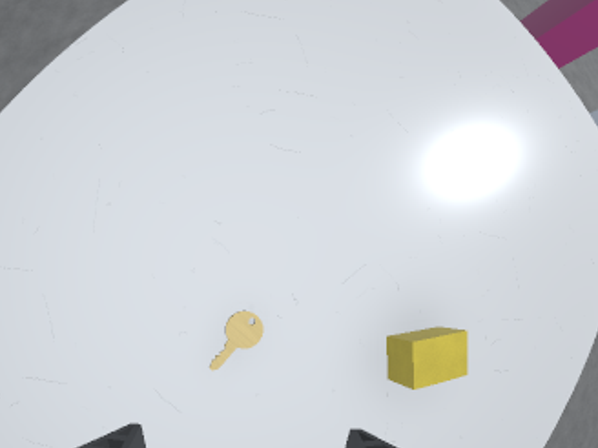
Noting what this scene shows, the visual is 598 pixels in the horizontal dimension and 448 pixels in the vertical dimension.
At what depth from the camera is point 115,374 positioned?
0.567 feet

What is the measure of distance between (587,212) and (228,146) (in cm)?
36.4

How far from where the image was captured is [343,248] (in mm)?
224

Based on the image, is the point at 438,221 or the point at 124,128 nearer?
the point at 124,128

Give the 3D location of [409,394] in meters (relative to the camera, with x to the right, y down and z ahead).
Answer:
(0.076, 0.109, 0.222)

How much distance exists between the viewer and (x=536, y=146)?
0.30 metres

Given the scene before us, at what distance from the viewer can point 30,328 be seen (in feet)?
0.53

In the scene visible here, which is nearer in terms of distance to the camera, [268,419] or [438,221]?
[268,419]

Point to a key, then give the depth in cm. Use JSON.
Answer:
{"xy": [239, 336], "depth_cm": 19.4}

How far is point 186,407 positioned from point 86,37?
0.24 meters

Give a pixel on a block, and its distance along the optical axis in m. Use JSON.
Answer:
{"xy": [427, 356], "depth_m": 0.197}

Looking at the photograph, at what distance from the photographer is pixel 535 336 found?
0.874 ft

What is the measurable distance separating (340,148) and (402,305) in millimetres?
106

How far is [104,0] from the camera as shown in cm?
83.5

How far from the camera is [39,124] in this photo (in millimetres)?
182

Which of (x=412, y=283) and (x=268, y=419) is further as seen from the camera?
(x=412, y=283)

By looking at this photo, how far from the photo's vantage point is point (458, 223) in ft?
0.83

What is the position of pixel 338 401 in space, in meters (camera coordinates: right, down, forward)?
(0.026, 0.106, 0.207)

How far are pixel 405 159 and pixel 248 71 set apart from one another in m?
0.12
